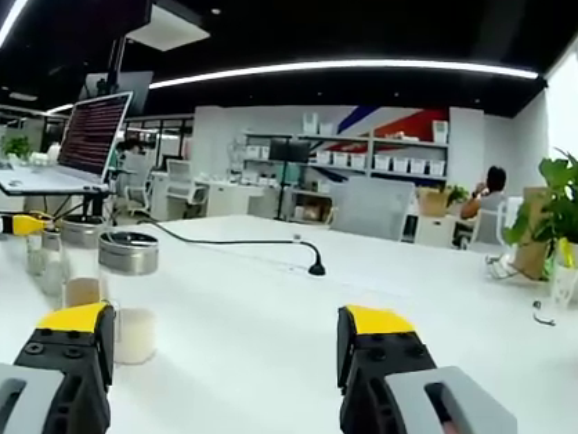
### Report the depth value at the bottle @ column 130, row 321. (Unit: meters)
Maybe 0.21 m.

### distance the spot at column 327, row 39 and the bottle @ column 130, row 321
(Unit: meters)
Roughly 3.84 m.

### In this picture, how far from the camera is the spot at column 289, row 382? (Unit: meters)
It's roughly 0.25 m from the lens.

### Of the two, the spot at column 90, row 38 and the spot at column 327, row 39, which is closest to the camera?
The spot at column 90, row 38 is closer.

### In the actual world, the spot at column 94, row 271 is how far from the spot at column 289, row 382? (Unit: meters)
~0.22 m

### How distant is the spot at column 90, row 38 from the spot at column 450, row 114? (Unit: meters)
About 5.37 m.

